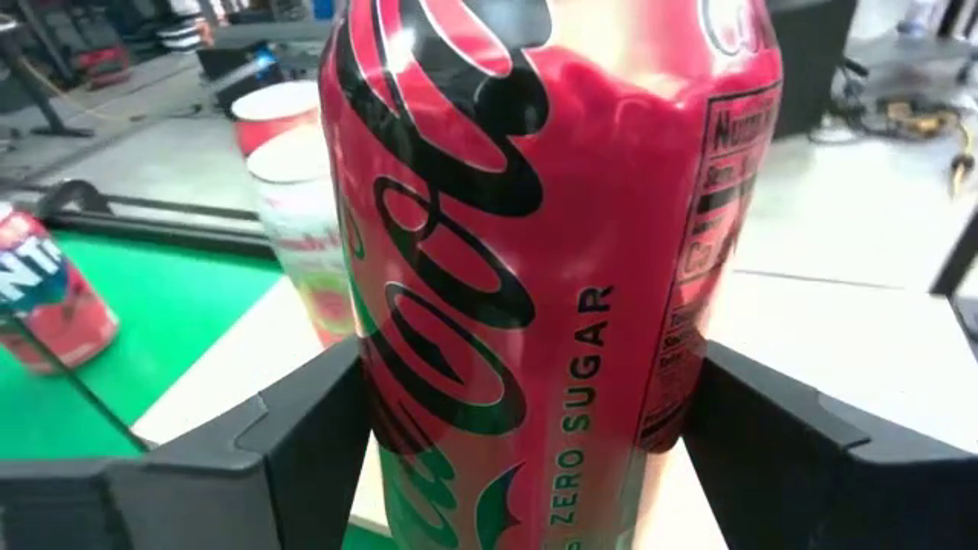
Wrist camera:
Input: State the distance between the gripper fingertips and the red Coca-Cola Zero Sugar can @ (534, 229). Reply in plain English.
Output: Straight-line range from the fingertips to the red Coca-Cola Zero Sugar can @ (534, 229): 5.9 cm.
